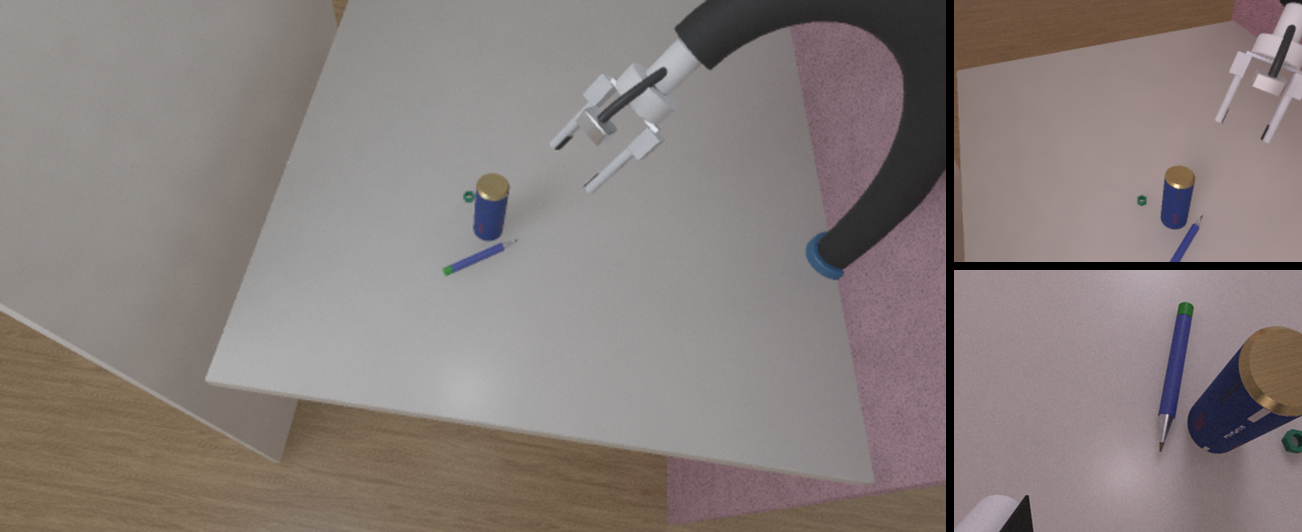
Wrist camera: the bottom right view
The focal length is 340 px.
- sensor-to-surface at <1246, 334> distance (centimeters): 33.5
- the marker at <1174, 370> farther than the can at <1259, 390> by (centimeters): 13.0
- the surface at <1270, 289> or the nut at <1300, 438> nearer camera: nut at <1300, 438>
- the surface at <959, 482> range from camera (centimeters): 27.8
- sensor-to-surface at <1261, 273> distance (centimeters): 35.9
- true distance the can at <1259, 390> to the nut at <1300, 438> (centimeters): 16.1
